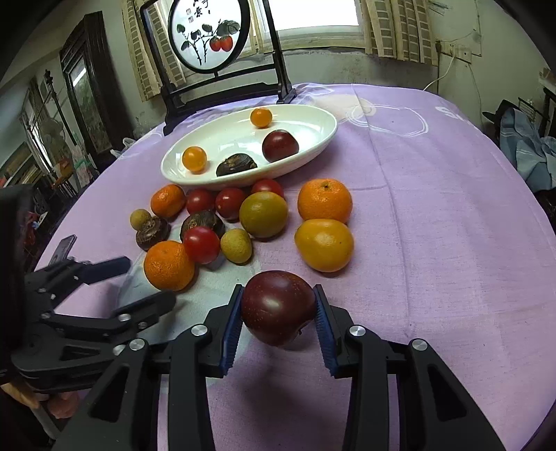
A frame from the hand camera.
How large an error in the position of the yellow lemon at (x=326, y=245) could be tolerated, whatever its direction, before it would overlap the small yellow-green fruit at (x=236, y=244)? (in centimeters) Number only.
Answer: 3.7
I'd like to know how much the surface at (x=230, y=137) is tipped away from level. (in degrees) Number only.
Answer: 7
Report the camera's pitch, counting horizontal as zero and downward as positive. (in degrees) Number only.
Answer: 46
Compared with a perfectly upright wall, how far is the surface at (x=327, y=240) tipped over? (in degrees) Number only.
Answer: 72
